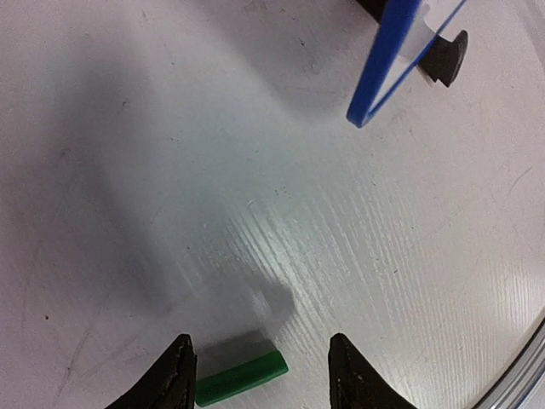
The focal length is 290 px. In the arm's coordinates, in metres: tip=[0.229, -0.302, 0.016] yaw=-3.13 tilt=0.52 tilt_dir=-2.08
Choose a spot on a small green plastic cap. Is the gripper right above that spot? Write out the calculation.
Small green plastic cap: pixel (256, 372)
Where the gripper would land: (253, 324)
Error right in the image ≈ 0.000 m
Error up in the image ≈ -0.022 m
Image right, in the arm's axes = (cos(yaw), sin(yaw)) = (cos(-3.13), sin(-3.13)) = (-1.000, -0.012)
Image up, in the arm's axes = (-sin(yaw), cos(yaw)) = (0.012, -1.000)
Move = error right × image right + error up × image up = 0.000 × (-1.000, -0.012) + (-0.022) × (0.012, -1.000) = (0.000, 0.022) m
Target = tip + move = (0.229, -0.302) + (0.000, 0.022) = (0.229, -0.280) m
Distance to move = √(0.000² + 0.022²) = 0.022 m
Lined up (within 0.02 m)? 0.022 ≥ 0.02, so no
